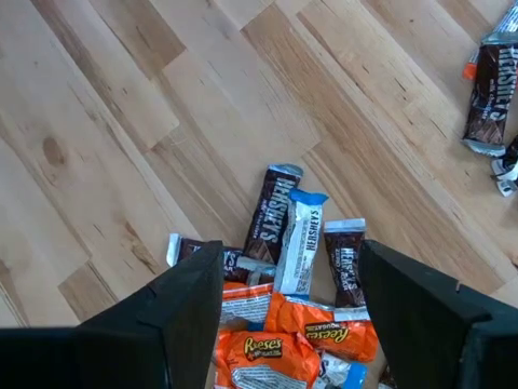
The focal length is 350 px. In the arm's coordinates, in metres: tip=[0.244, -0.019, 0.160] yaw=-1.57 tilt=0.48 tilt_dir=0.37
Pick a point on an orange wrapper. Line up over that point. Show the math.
Orange wrapper: pixel (264, 360)
Spot straight below the gripper: (316, 238)
Error right in the picture ≈ -0.037 m
Error up in the picture ≈ -0.087 m
Picture right, in the arm's axes = (cos(yaw), sin(yaw)) = (cos(-1.57), sin(-1.57)) = (0.001, -1.000)
Picture up, in the arm's axes = (-sin(yaw), cos(yaw)) = (1.000, 0.001)
Move = error right * picture right + error up * picture up = -0.037 * (0.001, -1.000) + (-0.087) * (1.000, 0.001) = (-0.087, 0.037) m
Target = tip + move = (0.244, -0.019) + (-0.087, 0.037) = (0.157, 0.018) m
Distance to move = sqrt((-0.087)^2 + 0.037^2) = 0.095 m
Lined up before moving (within 0.02 m)? 0.095 >= 0.02, so no
